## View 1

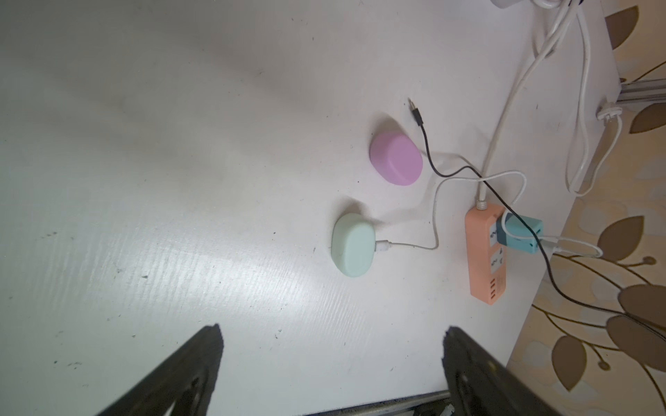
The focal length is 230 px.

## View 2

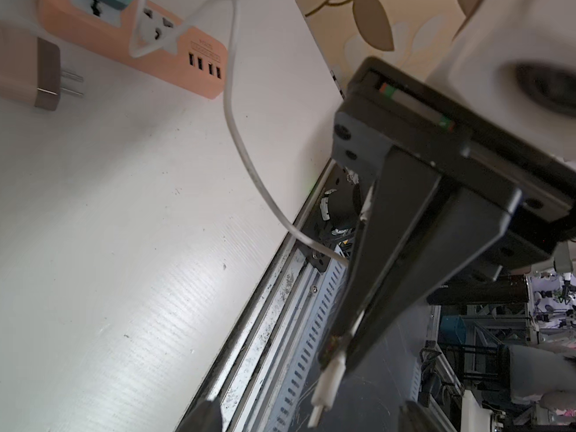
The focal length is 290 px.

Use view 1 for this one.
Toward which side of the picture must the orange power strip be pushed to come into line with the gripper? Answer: Left.
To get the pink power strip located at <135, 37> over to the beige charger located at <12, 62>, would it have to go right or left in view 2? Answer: Left.
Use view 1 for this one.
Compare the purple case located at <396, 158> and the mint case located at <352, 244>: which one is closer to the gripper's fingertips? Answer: The mint case.
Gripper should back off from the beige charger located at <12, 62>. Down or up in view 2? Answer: Down.
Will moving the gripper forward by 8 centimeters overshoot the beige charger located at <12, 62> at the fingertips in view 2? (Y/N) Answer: N.
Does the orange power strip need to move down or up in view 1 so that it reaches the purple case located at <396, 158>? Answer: Up.
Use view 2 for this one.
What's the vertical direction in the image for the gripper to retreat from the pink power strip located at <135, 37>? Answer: Down.
